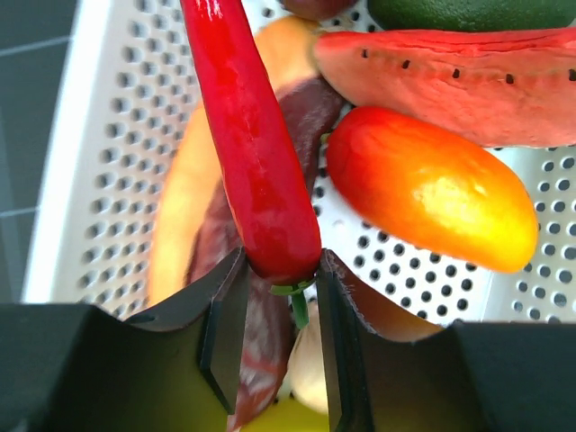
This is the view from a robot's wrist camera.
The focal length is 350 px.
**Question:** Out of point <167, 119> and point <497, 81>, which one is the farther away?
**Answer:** Point <167, 119>

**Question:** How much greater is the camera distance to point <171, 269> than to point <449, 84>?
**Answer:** 43 mm

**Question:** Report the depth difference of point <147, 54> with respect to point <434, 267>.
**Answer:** -34 mm

